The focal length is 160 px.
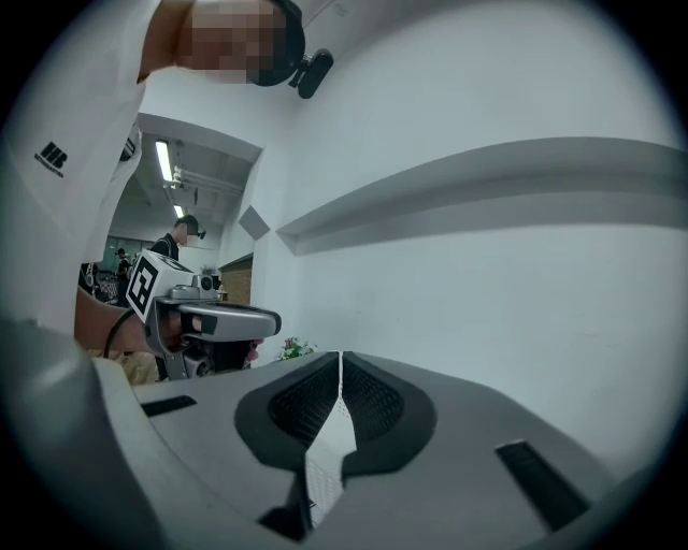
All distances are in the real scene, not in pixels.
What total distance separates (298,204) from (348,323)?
0.726 metres

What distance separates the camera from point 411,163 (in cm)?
39.9

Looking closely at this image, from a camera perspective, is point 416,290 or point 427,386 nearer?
point 427,386

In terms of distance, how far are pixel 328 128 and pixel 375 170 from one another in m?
0.655

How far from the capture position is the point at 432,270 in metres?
0.487

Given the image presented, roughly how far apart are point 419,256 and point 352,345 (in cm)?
47.2

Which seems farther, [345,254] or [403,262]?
[345,254]

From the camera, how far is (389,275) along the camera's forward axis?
60.1 cm

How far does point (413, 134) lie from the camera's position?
1.313 ft

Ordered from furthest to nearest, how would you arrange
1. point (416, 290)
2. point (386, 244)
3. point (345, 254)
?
point (345, 254), point (386, 244), point (416, 290)

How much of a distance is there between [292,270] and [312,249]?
0.249 meters

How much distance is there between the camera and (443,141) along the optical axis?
0.329 metres

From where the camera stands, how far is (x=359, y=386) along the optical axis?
0.085 meters

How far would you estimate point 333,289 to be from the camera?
32.27 inches

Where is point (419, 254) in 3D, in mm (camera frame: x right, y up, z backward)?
(257, 63, -525)

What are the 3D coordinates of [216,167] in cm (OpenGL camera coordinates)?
(-244.9, 202.5, -232.0)

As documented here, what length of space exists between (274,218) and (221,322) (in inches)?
42.95

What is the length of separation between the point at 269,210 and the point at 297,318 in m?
0.768

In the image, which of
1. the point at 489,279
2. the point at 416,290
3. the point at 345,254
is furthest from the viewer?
the point at 345,254

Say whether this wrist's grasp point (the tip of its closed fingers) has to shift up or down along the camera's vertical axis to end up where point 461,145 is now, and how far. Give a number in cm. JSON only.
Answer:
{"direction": "up", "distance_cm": 37.3}

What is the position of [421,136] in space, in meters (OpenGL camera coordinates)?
(0.233, 0.408, -0.378)

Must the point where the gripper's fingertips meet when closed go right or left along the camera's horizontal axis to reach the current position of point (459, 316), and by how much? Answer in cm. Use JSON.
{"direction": "right", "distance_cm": 34.4}

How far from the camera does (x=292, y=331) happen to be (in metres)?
1.086

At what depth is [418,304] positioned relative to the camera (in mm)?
506

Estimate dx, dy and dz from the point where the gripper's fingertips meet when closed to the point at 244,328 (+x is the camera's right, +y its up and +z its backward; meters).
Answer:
(-0.079, 0.005, -0.017)

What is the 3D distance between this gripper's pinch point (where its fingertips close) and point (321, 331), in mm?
799

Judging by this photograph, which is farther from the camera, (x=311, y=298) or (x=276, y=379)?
(x=311, y=298)
